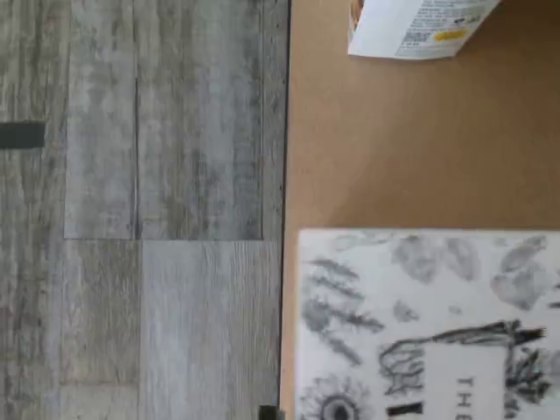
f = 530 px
**Of pixel (169, 357) and pixel (449, 176), which one is farther from the camera?**
pixel (169, 357)

**Please verify whether the lens is less than 12cm from pixel (522, 51). Write 1 for yes and 0 for no.**
0

**Say the depth of pixel (162, 197). In centimetres, please.**
36.1cm

**Which one is more distant from the lens: pixel (320, 220) or pixel (8, 273)?**
pixel (8, 273)

**What's the depth of pixel (65, 124) in this frame (centimetres)?**
36.4cm

**Any idea how far pixel (8, 273) is from pixel (162, 197) (centimetres)?**
11.6cm

